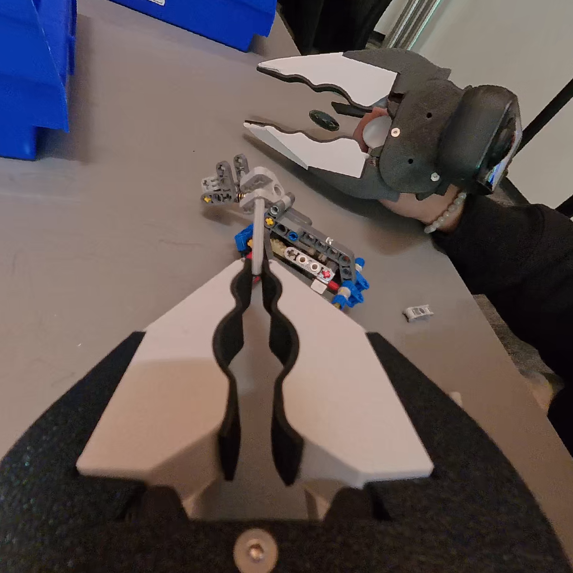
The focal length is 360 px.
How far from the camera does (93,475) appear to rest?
0.060 meters

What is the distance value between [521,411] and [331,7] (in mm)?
956

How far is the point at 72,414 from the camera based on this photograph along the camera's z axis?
0.070 m

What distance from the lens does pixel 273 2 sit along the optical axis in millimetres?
451

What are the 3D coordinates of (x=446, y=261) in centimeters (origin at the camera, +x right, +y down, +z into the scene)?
(13.7, -2.0, 33.0)

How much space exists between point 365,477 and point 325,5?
1.066 m

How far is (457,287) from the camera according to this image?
12.22 inches

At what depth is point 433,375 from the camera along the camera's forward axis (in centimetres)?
23.6

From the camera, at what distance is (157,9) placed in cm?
44.4

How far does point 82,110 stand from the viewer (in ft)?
0.818

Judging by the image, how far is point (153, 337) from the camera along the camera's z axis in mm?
92

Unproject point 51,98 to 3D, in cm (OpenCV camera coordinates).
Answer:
(-11.7, -9.3, 17.6)

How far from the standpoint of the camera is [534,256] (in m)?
0.330

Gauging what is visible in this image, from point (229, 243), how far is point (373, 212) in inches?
5.97

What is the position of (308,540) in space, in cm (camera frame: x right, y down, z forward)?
(0.3, 3.6, 5.0)
